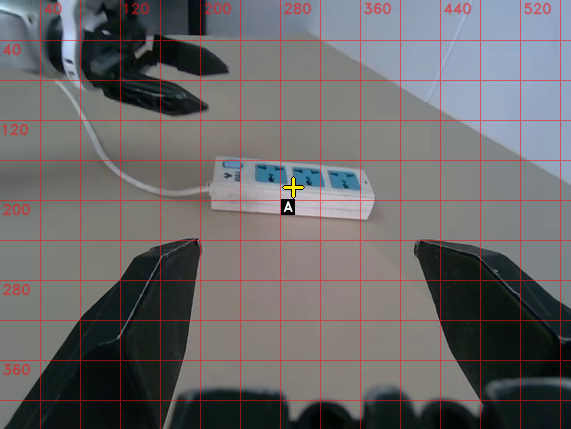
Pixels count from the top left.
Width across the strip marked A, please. 59 mm
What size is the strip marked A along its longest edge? 170 mm
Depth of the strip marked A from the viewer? 367 mm
